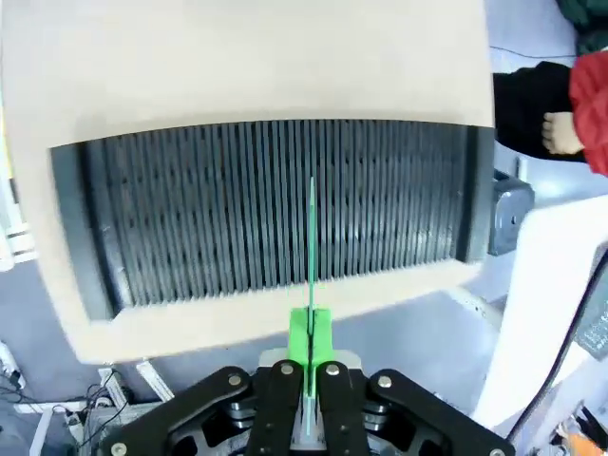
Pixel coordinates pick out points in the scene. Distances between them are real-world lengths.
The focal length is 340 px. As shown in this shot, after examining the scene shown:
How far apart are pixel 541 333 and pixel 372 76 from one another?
685 mm

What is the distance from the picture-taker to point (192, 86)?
0.296 m

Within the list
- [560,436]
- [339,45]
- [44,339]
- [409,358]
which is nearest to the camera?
[339,45]

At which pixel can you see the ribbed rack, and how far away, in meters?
(284, 209), 0.342 meters

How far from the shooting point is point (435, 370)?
1909 mm

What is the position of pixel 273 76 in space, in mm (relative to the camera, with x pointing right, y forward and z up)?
(-31, 314, 162)

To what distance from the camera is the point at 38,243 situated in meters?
0.293

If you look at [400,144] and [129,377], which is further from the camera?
[129,377]

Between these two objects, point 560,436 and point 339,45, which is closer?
point 339,45

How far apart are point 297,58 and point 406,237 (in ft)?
0.782

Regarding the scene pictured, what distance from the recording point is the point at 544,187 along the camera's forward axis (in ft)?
5.458

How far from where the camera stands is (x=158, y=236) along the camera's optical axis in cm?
31.1

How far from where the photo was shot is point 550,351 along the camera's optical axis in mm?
678

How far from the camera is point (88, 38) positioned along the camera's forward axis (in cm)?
24.6

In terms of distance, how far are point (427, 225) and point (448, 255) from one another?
5.9cm

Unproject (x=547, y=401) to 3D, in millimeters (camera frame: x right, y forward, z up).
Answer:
(2890, 2935, -1943)

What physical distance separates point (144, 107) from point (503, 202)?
115.0 centimetres

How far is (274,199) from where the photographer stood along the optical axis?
1.105 feet
